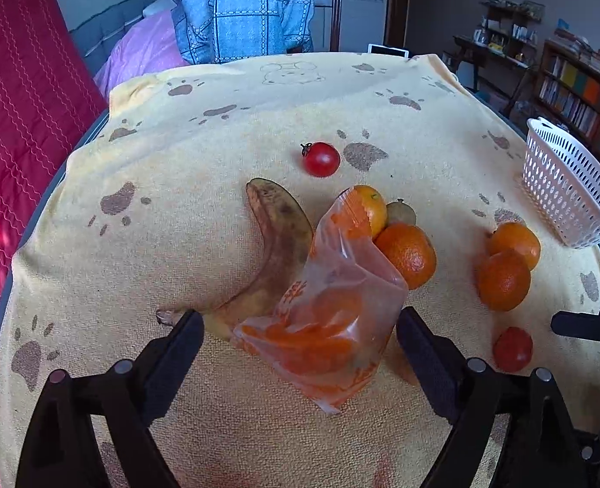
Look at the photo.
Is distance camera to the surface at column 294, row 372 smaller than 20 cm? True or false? true
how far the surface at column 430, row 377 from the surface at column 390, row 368 5.5 cm
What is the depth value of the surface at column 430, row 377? 7.4 cm
